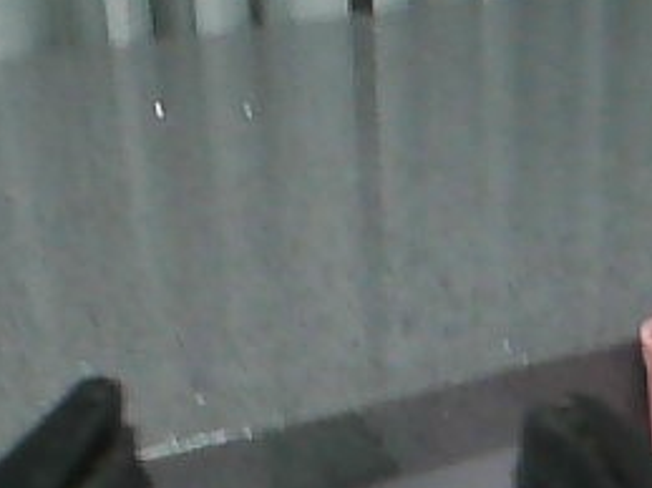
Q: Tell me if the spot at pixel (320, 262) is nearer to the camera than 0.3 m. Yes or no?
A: No.
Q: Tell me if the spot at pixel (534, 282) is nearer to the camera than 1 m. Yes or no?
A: Yes.
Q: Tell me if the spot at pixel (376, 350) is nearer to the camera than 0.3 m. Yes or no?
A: No.
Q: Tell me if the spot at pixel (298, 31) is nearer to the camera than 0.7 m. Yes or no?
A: No.
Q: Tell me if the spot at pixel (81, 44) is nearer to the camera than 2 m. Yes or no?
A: Yes.
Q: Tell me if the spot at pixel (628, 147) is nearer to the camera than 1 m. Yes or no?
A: Yes.
